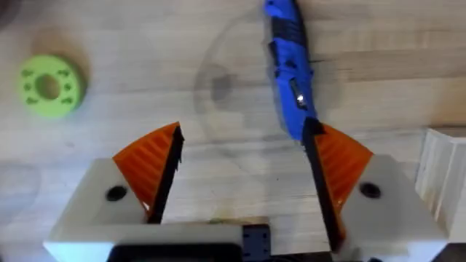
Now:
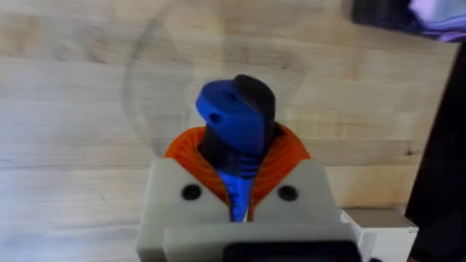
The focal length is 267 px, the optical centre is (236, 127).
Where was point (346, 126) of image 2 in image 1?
[427, 34]
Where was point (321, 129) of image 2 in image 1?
[398, 38]
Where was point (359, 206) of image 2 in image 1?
[448, 123]
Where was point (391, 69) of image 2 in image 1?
out of view
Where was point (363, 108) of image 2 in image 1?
[447, 11]
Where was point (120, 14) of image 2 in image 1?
out of view
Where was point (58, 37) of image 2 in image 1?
out of view
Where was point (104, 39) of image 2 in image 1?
out of view
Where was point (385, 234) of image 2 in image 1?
out of view
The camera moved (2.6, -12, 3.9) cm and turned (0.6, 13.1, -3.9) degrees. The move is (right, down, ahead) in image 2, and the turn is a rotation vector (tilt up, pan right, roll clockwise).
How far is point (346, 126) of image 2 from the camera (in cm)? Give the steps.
Match in image 1: (427, 34)
Lens distortion: small
Without the rotation = (427, 34) rotated by (-0.6, -13.1, 3.9) degrees = (351, 58)
Disparity in y = 58 - 126 = -68 px
Pixels from centre = 58 - 127 = -69 px
Depth = (focal length * move down - pixels from centre * move ahead) / disparity = (267 * (-12) - (-69) * 3.9) / (-68) = (-3204 - (-269.1)) / (-68) = -2934.9 / (-68) = 43.2 cm
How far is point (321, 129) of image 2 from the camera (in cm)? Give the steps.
Match in image 1: (398, 38)
Lens distortion: small
Without the rotation = (398, 38) rotated by (-0.6, -13.1, 3.9) degrees = (328, 58)
Disparity in y = 58 - 129 = -71 px
Pixels from centre = 58 - 127 = -69 px
Depth = (focal length * move down - pixels from centre * move ahead) / disparity = (267 * (-12) - (-69) * 3.9) / (-71) = (-3204 - (-269.1)) / (-71) = -2934.9 / (-71) = 41.3 cm
